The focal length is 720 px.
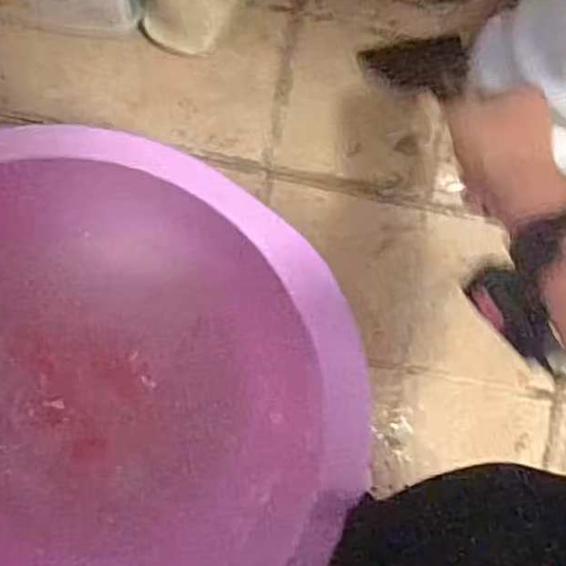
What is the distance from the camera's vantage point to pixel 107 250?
54.6cm

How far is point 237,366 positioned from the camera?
58.0 centimetres

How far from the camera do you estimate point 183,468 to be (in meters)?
0.574

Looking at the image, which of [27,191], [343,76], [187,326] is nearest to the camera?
[27,191]

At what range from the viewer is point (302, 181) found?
0.630 metres

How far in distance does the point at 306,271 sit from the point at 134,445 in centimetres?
21.2

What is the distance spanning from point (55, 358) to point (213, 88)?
26.5cm

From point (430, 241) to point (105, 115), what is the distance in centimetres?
30.6

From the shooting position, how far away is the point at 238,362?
1.904ft

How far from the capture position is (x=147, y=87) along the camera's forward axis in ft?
2.008

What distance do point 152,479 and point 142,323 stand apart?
0.402 ft

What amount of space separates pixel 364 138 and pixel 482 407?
261mm

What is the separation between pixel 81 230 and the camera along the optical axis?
0.533 meters

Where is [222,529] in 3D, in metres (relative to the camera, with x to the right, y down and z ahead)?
(-0.049, 0.195, 0.574)

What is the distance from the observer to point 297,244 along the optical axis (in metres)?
0.467

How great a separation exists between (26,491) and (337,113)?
0.400 metres

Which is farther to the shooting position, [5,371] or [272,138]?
[272,138]

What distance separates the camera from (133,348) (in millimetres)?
566

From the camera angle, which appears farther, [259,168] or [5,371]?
[259,168]

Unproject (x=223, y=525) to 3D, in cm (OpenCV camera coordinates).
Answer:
(-4.8, 19.2, 57.6)

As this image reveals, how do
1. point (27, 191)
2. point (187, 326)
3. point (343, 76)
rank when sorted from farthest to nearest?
point (343, 76) > point (187, 326) > point (27, 191)

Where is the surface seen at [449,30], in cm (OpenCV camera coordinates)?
(15.0, -22.9, 65.1)

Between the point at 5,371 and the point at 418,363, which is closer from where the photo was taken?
the point at 5,371
